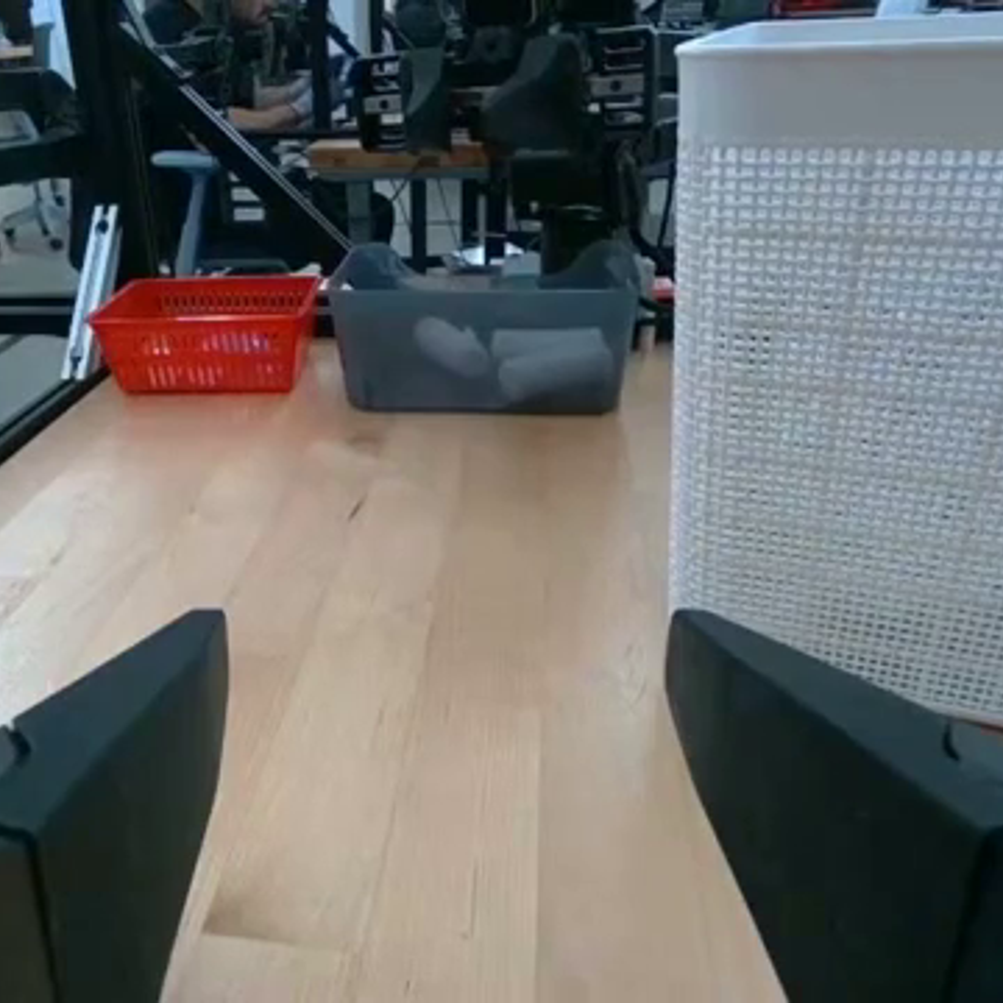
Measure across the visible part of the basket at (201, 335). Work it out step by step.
Real span ≈ 14.1 cm
Edge pixels: (98, 334), (310, 334)
Span in pixels = 310 - 98 = 212 px
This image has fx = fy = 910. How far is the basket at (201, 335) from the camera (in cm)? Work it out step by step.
Distance from the camera = focal length * real span / span in pixels = 910 * 14.1 / 212 = 60.5 cm
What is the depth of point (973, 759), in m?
0.068
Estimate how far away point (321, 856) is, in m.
0.279
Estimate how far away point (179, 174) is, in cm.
72.2
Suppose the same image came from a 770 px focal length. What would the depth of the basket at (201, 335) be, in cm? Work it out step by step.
Distance from the camera = focal length * real span / span in pixels = 770 * 14.1 / 212 = 51.2 cm
